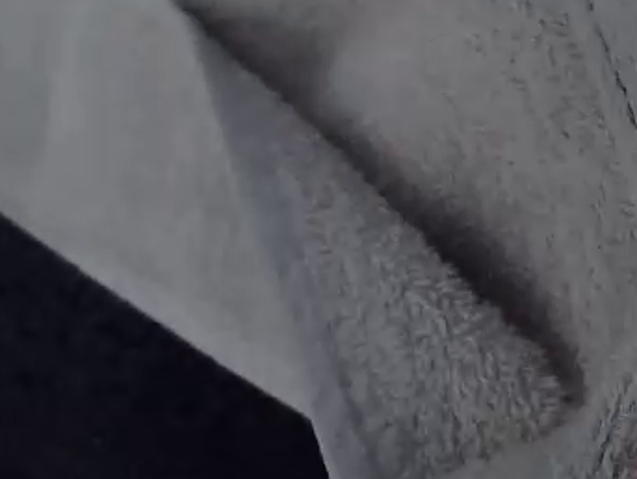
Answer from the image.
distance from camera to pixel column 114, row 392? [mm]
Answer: 269 millimetres
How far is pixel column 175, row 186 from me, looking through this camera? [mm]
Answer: 224 millimetres
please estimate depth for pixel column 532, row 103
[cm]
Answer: 14.1 centimetres
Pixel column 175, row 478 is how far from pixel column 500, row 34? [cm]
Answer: 14.5 centimetres
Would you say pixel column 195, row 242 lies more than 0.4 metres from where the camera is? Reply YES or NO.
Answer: NO
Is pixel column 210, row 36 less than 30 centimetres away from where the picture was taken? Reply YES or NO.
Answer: YES
